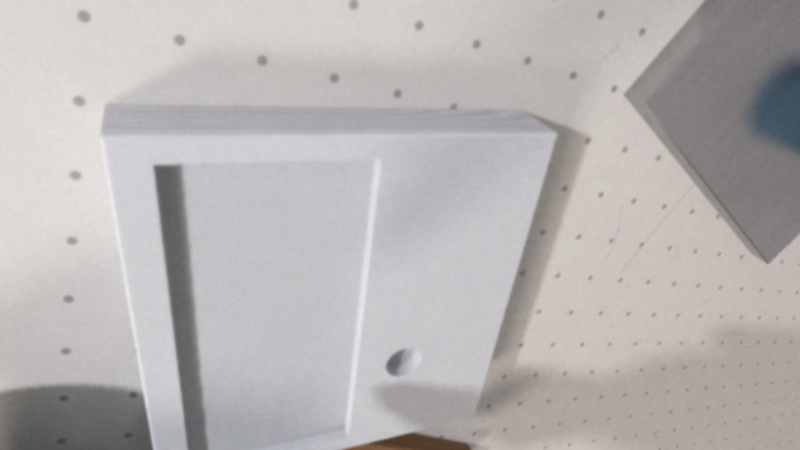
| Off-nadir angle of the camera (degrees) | 38 |
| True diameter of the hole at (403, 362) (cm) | 1.1 |
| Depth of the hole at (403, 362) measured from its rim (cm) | 0.5 |
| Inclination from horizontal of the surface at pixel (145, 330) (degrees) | 0 |
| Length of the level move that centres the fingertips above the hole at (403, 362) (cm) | 2.9 |
